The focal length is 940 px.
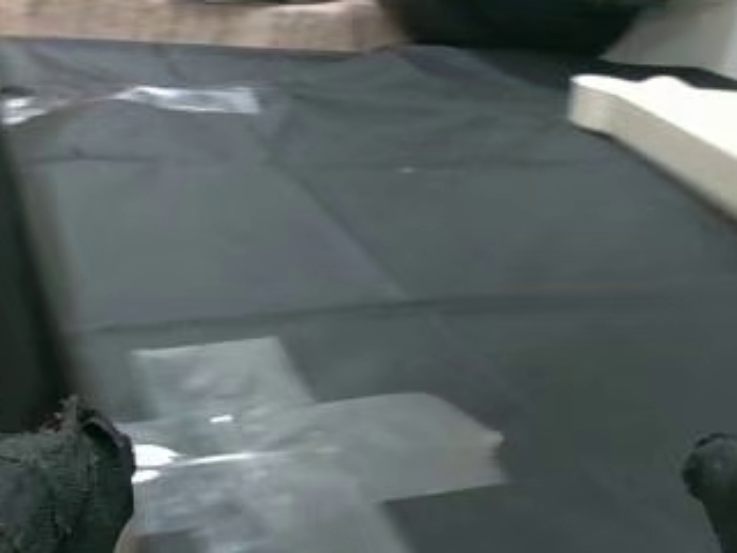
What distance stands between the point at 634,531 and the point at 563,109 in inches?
23.08

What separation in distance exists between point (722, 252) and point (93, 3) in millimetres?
840

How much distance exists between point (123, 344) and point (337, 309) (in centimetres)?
9.5

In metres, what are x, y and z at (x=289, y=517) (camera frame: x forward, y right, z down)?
(0.275, -0.023, 0.071)

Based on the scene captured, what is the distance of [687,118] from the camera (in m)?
0.71

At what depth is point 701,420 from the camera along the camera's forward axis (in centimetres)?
36.0

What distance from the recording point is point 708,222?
1.950ft

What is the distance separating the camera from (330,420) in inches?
12.87

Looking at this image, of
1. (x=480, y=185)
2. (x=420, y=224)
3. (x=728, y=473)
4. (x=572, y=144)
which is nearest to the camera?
(x=728, y=473)

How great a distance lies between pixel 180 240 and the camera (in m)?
0.46

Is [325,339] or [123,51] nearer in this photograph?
[325,339]

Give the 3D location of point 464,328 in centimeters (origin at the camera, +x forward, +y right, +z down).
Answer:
(40.8, 4.2, 2.3)

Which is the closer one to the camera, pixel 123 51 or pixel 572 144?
pixel 572 144

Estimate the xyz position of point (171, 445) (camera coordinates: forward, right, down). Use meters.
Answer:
(0.302, -0.063, 0.055)

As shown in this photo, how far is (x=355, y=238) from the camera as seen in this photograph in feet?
1.61

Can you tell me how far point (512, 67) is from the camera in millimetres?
962

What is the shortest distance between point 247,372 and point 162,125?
0.31 meters

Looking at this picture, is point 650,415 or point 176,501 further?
point 650,415

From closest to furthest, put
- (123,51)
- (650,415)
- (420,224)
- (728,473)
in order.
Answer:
(728,473)
(650,415)
(420,224)
(123,51)

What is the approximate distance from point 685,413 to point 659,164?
1.239 ft

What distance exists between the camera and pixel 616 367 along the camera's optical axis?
393 millimetres

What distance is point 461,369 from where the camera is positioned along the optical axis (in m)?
0.37

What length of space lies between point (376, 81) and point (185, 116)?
0.23m
